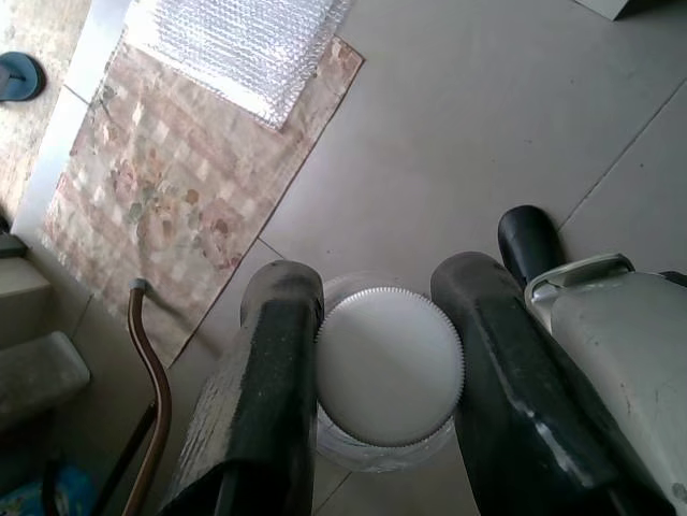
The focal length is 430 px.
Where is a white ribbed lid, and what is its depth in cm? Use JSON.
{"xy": [390, 354], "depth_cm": 7.5}
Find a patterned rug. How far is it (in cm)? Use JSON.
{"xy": [175, 180], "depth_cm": 74.2}
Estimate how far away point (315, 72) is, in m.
0.625
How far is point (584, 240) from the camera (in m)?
0.557
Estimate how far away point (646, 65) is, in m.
0.505
